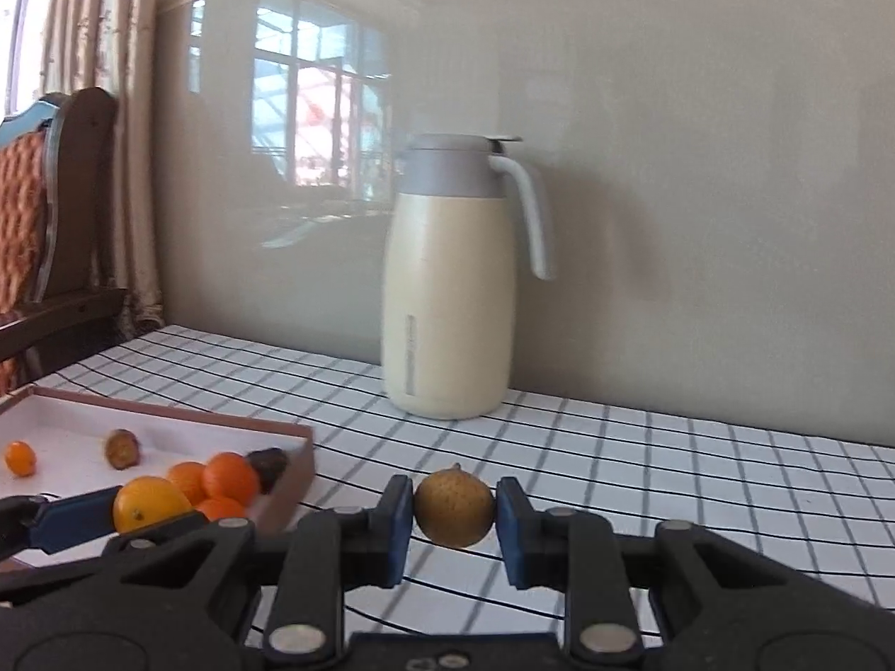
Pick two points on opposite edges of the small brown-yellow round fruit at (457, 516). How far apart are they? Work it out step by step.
Actual size ≈ 2.1 cm
Endpoints: (442, 470), (467, 546)
Apparent size = sqrt((467 - 442)^2 + (546 - 470)^2) = 80 px
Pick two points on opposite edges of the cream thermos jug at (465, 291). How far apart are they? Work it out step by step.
Actual size ≈ 27.4 cm
Endpoints: (460, 419), (473, 135)
Apparent size = sqrt((473 - 460)^2 + (419 - 135)^2) = 284 px
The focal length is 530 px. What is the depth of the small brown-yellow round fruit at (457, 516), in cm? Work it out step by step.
Distance from the camera = focal length * actual size / apparent size = 530 * 2.1 / 80 = 13.9 cm
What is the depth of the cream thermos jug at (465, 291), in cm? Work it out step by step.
Distance from the camera = focal length * actual size / apparent size = 530 * 27.4 / 284 = 51.1 cm
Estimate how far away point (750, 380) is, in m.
0.537
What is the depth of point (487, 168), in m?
0.461
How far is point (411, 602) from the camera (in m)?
0.298
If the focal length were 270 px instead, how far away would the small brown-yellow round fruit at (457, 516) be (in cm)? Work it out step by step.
Distance from the camera = focal length * actual size / apparent size = 270 * 2.1 / 80 = 7.1 cm
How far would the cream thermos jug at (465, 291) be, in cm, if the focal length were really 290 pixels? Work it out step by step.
Distance from the camera = focal length * actual size / apparent size = 290 * 27.4 / 284 = 28.0 cm
